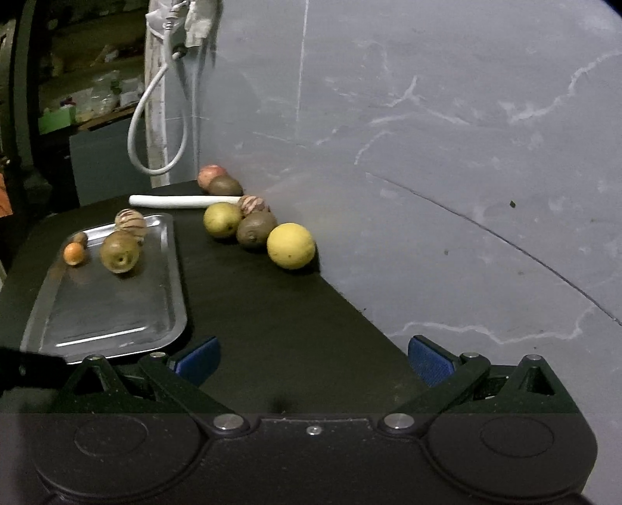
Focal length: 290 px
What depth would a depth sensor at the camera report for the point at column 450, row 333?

The distance from the camera to the point at column 450, row 333 is 218 mm.

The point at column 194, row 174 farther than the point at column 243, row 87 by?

The additional distance from the camera to the point at column 194, row 174, beyond the point at column 243, row 87, is 411 mm.

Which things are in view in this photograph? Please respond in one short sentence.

A metal tray, several round fruits, a white rod, a looped white hose, a dark tabletop, a grey wall and a black gripper with blue pads are in view.

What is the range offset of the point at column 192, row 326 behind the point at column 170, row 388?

From the viewpoint, the point at column 192, row 326 is farther than the point at column 170, row 388 by approximately 197 mm.

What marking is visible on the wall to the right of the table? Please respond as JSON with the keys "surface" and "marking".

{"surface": "grey wall", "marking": "pale, irregular vein-like streaks and a dark diagonal line"}

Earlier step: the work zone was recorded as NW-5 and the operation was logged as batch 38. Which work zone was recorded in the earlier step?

Work zone NW-5.

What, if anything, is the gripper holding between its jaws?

Nothing; it is empty.

